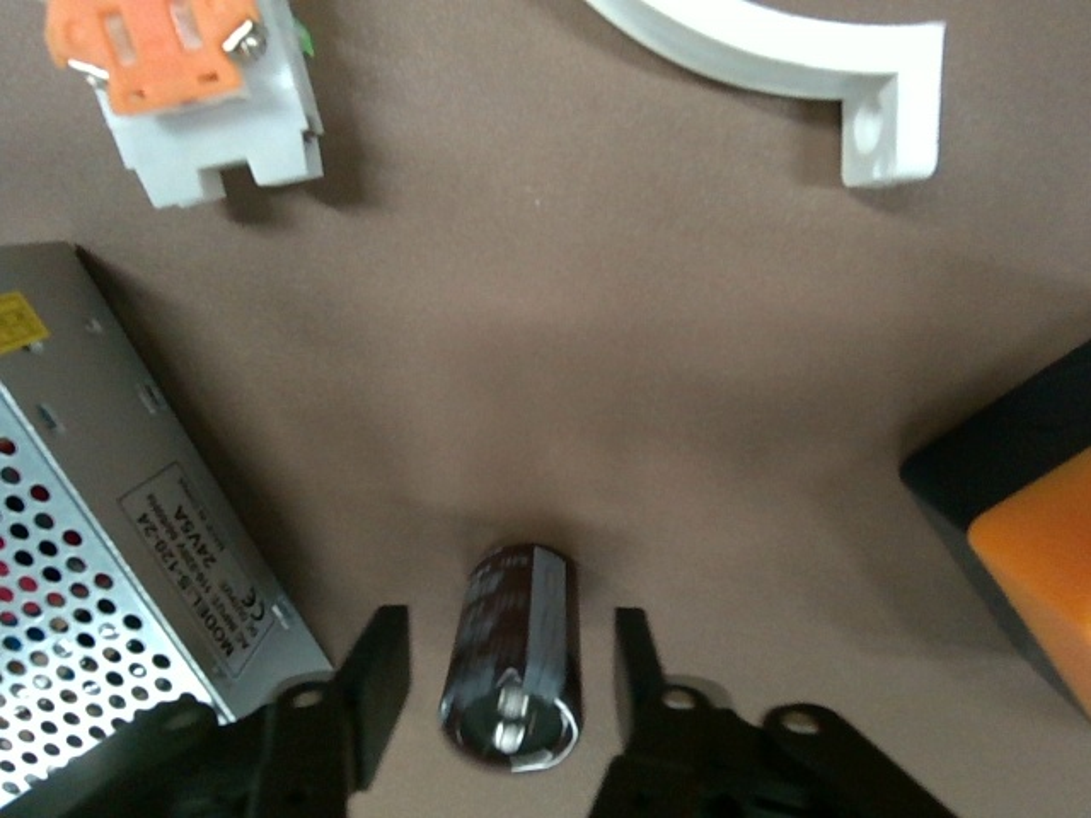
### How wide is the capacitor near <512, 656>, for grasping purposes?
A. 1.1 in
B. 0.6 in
A.

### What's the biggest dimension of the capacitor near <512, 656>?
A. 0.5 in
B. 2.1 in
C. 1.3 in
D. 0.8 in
B.

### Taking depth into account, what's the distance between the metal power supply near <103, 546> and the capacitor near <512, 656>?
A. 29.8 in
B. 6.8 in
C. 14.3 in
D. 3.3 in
D.

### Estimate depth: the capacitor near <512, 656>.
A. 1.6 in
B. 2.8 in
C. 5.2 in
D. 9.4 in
C.

